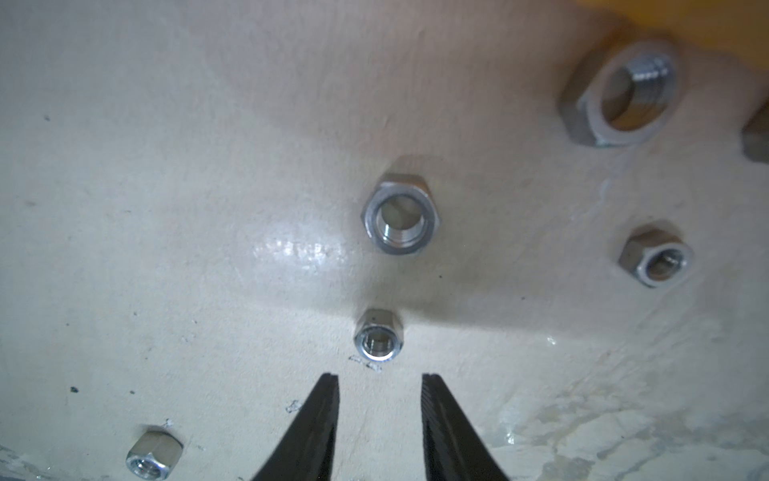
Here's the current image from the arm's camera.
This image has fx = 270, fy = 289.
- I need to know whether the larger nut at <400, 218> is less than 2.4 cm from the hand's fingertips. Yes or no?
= No.
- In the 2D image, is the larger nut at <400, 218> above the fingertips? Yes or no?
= Yes.
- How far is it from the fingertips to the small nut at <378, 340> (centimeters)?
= 2.2
